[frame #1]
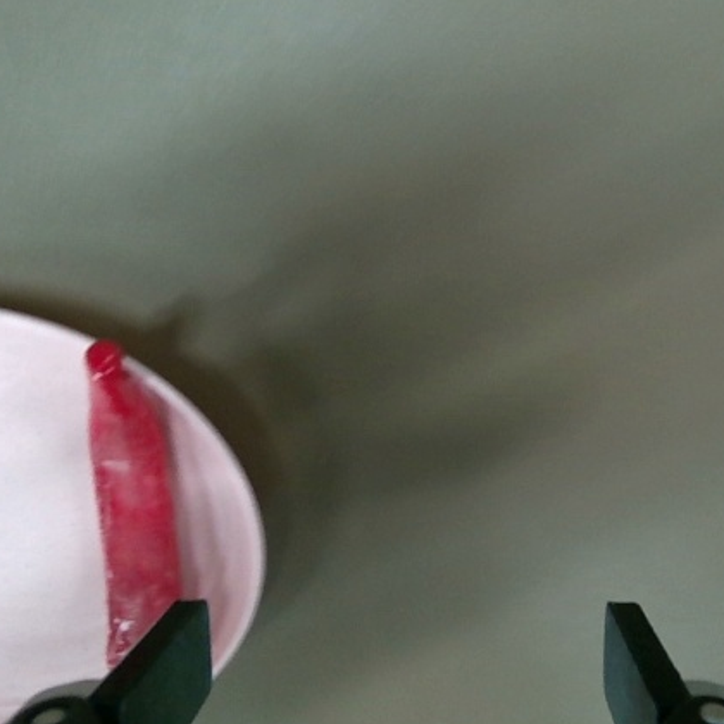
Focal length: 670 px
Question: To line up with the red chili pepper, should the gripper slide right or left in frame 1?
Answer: Left.

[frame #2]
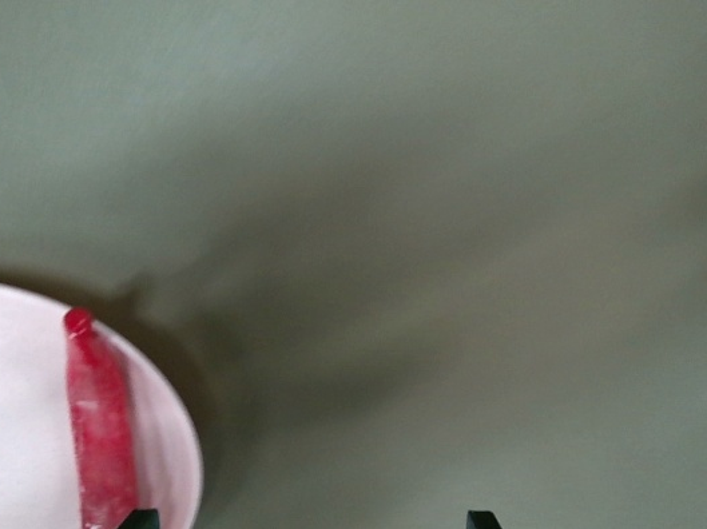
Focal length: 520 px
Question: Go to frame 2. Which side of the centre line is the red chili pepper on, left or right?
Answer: Left.

